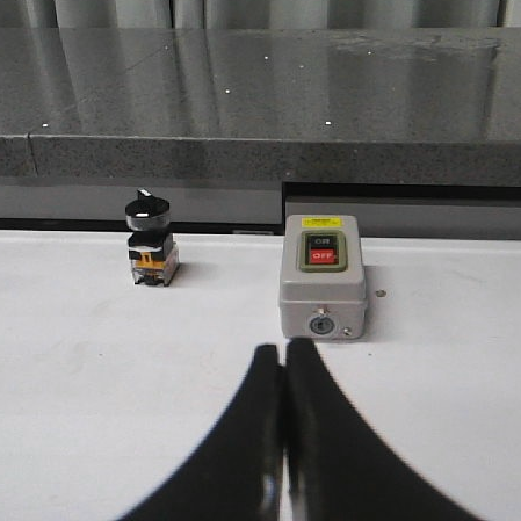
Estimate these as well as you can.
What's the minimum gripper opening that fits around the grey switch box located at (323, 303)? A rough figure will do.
Somewhere near 6 cm.
